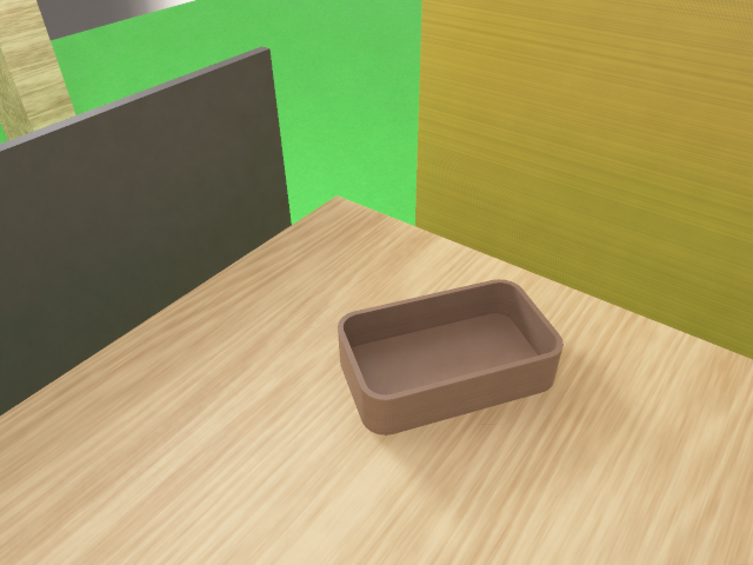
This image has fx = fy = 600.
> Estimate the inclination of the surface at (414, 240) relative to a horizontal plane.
roughly 0°
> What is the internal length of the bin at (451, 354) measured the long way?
roughly 22.9 cm
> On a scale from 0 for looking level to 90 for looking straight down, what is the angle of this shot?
roughly 39°
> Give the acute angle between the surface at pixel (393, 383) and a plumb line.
roughly 90°
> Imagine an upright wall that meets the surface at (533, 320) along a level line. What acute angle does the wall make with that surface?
roughly 1°
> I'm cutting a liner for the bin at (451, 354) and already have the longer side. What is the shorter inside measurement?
roughly 13.2 cm
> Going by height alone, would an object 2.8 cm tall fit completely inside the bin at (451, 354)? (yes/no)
yes
